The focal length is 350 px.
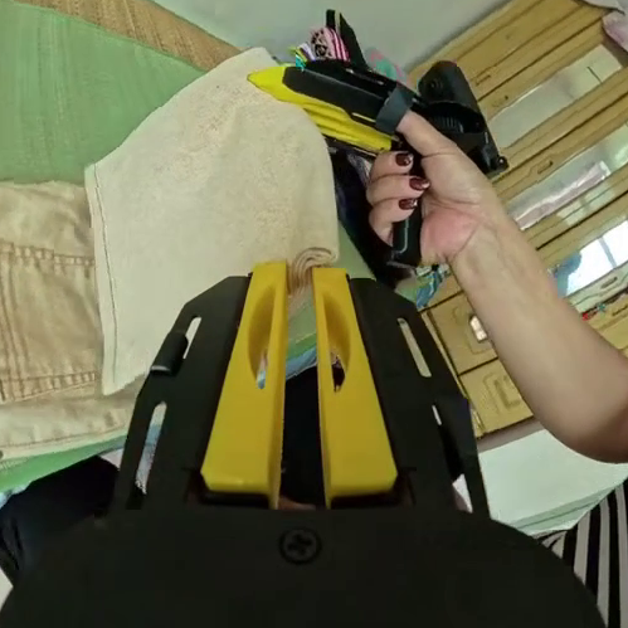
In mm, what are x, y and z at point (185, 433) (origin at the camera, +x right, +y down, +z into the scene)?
(-27, 26, 71)

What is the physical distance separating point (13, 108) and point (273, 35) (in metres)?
1.10

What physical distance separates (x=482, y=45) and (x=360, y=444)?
205.0 centimetres

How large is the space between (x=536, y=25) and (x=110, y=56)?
191.8 centimetres

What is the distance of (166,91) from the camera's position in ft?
2.08

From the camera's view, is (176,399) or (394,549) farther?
(176,399)

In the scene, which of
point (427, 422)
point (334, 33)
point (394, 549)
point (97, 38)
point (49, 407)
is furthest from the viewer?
point (334, 33)

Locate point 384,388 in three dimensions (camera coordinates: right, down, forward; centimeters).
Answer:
(1.7, 1.8, 8.2)

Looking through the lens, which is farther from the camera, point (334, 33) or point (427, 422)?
point (334, 33)

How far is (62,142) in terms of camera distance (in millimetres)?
394

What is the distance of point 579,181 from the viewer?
53.88 inches

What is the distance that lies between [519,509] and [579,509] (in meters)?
0.40

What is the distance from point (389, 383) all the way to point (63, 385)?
31.0 centimetres

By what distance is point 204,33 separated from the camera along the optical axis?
2.970 feet

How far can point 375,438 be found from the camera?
0.07m

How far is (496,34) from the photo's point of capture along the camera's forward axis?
4.222 ft

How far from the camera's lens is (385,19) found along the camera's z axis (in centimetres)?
117.9

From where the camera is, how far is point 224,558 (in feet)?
0.16

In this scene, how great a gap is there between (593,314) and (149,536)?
6.711 ft

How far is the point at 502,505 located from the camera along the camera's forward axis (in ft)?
6.16

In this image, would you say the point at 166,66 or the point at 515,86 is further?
the point at 515,86

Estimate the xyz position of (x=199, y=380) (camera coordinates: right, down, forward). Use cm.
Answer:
(-2.7, 1.6, 8.1)

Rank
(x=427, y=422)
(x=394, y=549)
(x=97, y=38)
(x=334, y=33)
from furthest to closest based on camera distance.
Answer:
1. (x=334, y=33)
2. (x=97, y=38)
3. (x=427, y=422)
4. (x=394, y=549)
